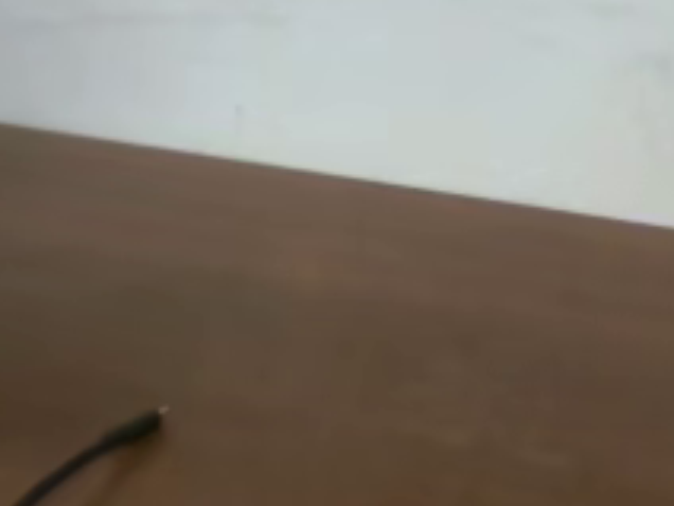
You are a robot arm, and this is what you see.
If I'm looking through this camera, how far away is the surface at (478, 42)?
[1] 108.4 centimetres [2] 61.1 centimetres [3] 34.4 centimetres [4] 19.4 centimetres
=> [2] 61.1 centimetres
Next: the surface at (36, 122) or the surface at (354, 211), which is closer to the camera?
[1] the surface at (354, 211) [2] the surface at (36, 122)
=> [1] the surface at (354, 211)
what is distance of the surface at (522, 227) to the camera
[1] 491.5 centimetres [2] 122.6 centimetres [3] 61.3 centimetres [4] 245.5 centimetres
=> [3] 61.3 centimetres
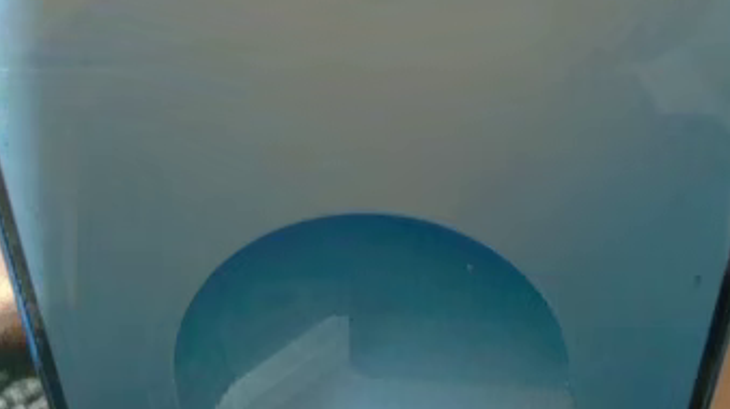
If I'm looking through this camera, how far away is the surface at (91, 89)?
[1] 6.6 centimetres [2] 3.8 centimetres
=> [1] 6.6 centimetres
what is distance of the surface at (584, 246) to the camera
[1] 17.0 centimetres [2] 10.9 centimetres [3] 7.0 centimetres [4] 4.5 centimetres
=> [3] 7.0 centimetres
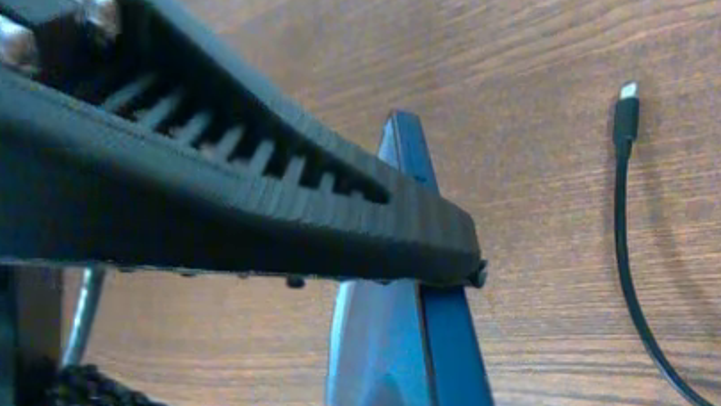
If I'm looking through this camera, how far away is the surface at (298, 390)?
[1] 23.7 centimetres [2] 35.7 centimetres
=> [2] 35.7 centimetres
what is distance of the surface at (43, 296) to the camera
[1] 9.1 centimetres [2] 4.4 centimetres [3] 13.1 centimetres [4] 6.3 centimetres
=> [3] 13.1 centimetres
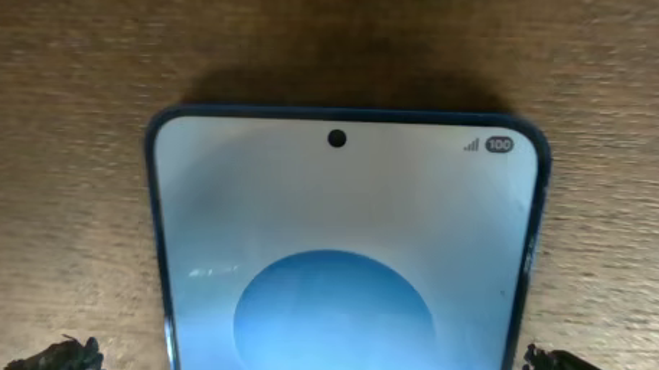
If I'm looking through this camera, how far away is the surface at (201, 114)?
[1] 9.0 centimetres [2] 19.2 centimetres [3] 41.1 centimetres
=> [1] 9.0 centimetres
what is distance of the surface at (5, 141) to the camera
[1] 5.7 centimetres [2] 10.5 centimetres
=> [2] 10.5 centimetres
